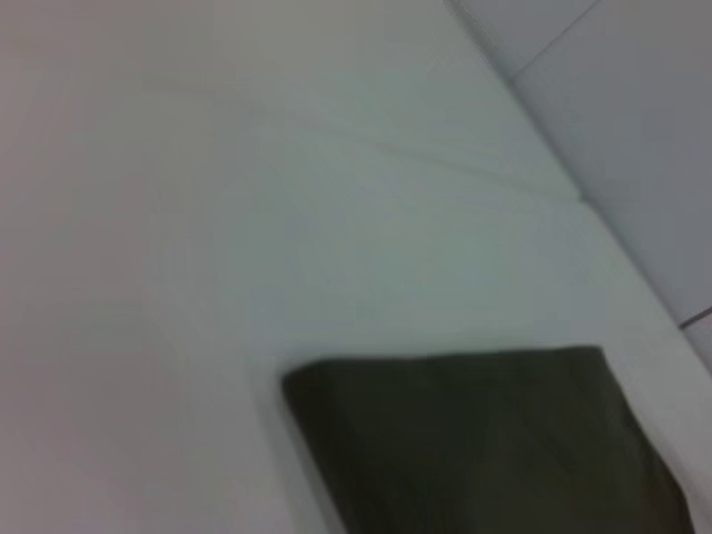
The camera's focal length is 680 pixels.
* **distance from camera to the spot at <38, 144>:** 280 mm
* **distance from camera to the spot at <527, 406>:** 416 mm
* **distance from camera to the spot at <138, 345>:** 251 mm
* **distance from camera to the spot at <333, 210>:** 406 mm
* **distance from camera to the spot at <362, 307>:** 364 mm
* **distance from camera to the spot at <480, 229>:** 546 mm
